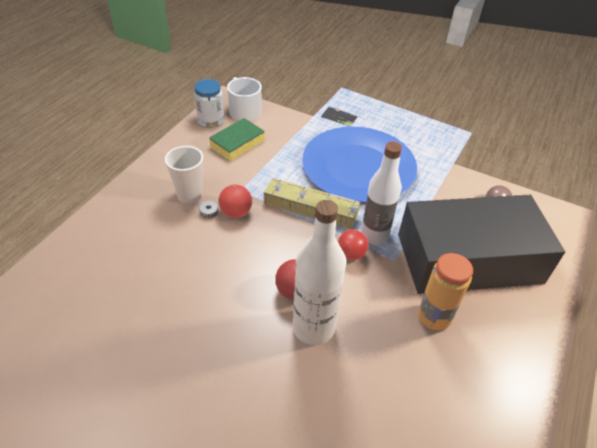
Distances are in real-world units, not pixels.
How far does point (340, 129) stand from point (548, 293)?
1.981 ft

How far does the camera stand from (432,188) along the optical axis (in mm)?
1197

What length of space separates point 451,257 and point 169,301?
1.659 ft

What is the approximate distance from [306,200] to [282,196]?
0.05 metres

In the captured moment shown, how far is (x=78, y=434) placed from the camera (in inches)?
31.26

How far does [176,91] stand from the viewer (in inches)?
102.98

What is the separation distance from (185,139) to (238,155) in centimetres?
14.7

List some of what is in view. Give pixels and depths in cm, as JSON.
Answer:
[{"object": "mug", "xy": [244, 103], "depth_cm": 130.2}, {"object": "box", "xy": [308, 201], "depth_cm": 110.2}, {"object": "sponge", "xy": [237, 139], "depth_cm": 124.2}, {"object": "jar", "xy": [445, 291], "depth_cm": 85.6}]

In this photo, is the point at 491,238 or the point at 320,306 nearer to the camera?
the point at 320,306

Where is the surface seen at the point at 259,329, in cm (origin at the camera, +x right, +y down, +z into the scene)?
(-6.8, 18.6, 93.1)

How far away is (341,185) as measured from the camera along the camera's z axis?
1.18m

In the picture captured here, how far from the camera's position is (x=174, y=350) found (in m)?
0.90

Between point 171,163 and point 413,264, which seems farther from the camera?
point 171,163

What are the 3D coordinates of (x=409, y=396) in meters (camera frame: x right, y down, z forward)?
(0.180, 0.280, 0.856)

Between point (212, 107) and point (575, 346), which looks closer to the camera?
point (575, 346)

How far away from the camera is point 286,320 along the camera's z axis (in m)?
0.94

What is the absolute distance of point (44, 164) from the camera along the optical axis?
221.3 cm

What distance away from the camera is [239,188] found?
108.1 centimetres
